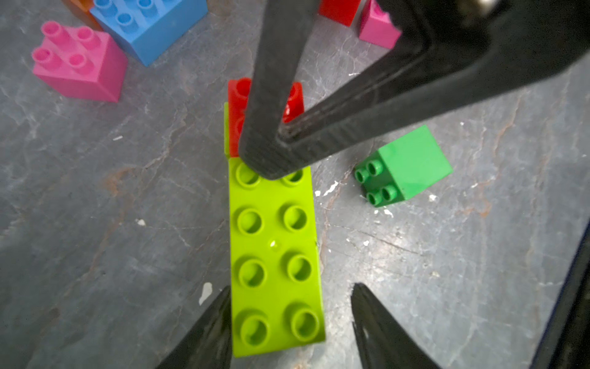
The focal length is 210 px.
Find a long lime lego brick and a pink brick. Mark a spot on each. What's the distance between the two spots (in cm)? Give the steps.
Long lime lego brick: pixel (277, 310), depth ≈ 7.1 cm
Pink brick: pixel (80, 62), depth ≈ 11.8 cm
Offset across the image ≈ 15.7 cm
Depth offset = 11.8 - 7.1 = 4.7 cm
Total distance = √(offset across the image² + depth offset²) = √(15.7² + 4.7²) = 16.4 cm
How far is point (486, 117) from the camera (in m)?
0.179
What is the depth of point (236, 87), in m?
0.084
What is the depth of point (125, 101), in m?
0.136
